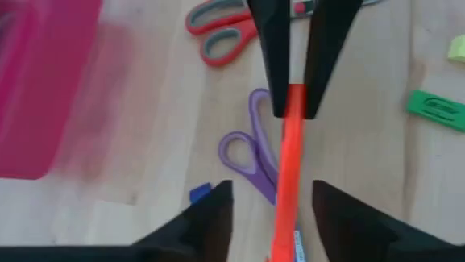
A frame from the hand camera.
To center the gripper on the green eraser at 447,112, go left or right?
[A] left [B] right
[B] right
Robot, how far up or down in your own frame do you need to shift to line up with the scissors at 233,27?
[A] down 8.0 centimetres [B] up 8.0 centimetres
[B] up 8.0 centimetres
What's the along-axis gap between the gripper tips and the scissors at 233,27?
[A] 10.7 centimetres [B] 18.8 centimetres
[B] 18.8 centimetres
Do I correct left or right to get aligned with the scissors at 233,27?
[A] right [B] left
[B] left
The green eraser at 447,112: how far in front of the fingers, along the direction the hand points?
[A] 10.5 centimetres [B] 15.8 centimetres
[A] 10.5 centimetres
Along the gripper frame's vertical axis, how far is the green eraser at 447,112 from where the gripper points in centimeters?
Up 1.2 centimetres
